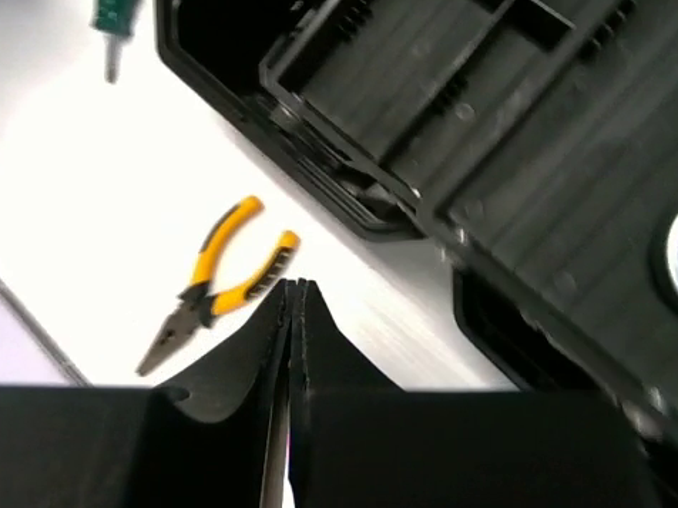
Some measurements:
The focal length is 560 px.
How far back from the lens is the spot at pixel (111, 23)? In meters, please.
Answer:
0.420 m
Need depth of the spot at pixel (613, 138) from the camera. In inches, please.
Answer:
6.2 in
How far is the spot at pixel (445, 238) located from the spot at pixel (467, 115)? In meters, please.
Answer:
0.102 m
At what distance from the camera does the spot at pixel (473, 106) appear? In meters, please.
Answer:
0.230 m
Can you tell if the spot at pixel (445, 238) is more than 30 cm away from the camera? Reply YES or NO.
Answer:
NO
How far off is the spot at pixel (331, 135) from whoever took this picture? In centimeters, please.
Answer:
22.2 cm
